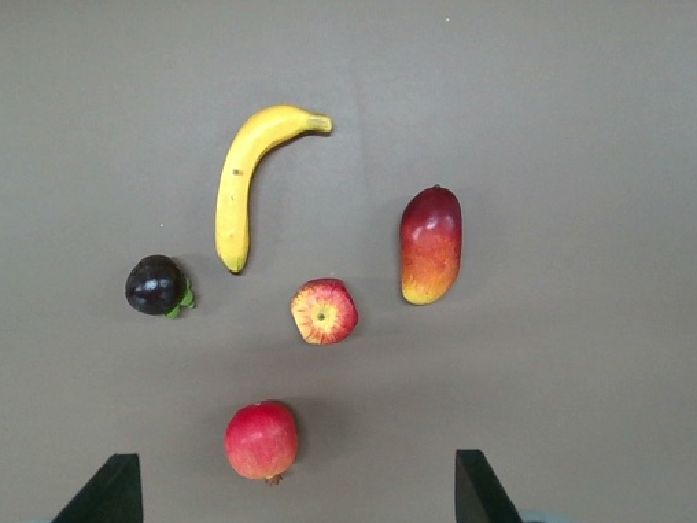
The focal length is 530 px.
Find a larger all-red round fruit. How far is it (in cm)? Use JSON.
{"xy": [262, 431], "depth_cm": 53.9}
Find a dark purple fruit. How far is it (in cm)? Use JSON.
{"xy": [158, 284], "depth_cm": 53.0}
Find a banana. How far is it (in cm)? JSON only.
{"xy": [273, 125], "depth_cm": 53.0}
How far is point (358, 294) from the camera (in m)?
0.583
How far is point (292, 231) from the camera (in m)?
0.578
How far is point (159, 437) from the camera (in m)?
0.598
